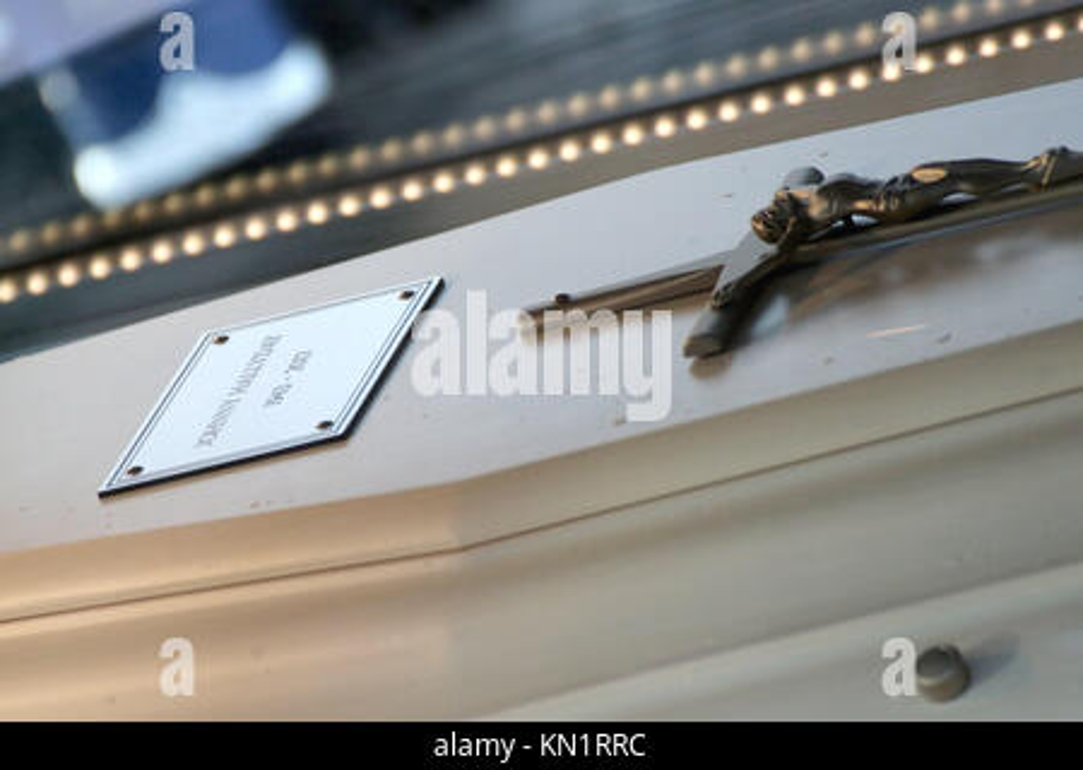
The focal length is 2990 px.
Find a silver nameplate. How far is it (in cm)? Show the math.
Position in the image: (270, 386)
Endpoints: (99, 489), (439, 287)
Apparent size = √((439 - 99)² + (489 - 287)²) = 395 px
Physical size ≈ 14.0 cm
Depth = focal length × physical size / apparent size = 2990 × 14.0 / 395 = 106.0 cm
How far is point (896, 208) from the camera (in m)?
0.991
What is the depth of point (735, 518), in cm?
92.4
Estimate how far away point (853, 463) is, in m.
0.916
